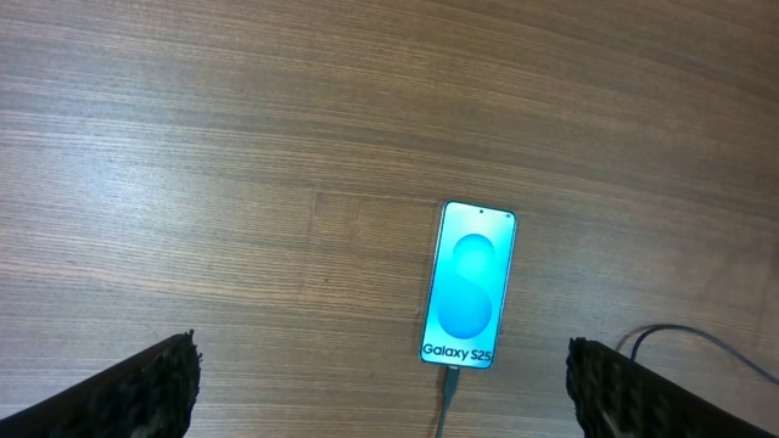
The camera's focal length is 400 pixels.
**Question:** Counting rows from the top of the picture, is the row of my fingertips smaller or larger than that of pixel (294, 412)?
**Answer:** smaller

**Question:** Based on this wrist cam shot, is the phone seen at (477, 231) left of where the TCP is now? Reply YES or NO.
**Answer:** NO

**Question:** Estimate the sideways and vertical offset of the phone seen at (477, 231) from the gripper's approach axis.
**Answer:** 79 millimeters right, then 94 millimeters down

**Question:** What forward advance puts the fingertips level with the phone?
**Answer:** 245 millimeters

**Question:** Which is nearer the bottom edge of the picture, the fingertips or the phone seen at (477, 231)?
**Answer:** the fingertips

